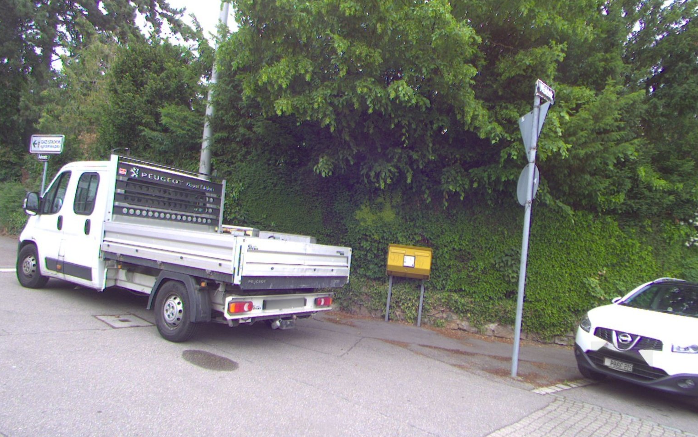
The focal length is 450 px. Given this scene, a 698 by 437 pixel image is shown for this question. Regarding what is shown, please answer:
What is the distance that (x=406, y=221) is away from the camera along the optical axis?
8966mm

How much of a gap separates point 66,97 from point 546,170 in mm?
14832

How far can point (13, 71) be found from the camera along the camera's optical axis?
1575 cm

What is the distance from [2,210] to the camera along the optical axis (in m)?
16.1

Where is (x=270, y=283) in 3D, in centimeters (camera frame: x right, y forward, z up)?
(-90, 522, -73)

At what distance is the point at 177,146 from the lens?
10745 millimetres

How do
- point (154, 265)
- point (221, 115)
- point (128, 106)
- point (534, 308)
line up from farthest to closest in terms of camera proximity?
1. point (128, 106)
2. point (221, 115)
3. point (534, 308)
4. point (154, 265)

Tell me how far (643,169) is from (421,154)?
4.34 metres

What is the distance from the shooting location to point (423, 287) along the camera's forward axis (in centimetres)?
887

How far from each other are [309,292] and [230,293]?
1.32 meters

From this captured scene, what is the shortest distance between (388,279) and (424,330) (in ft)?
3.97

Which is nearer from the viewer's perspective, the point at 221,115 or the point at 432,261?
the point at 432,261

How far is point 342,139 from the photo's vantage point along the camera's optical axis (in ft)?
27.5

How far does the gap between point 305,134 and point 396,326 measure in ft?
13.1

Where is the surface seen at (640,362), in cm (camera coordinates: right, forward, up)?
(357, 530, -169)

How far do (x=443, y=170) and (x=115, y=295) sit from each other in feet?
20.8

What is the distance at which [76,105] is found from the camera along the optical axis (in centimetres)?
1369

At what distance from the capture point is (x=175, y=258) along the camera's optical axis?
17.9ft

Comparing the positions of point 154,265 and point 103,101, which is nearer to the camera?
point 154,265

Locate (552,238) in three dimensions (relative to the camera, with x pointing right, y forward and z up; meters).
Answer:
(3.99, 8.68, -0.39)

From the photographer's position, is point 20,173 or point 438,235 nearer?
point 438,235

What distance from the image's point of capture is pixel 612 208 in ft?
28.3

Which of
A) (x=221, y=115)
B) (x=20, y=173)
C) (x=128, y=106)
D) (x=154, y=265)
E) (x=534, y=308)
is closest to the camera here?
(x=154, y=265)
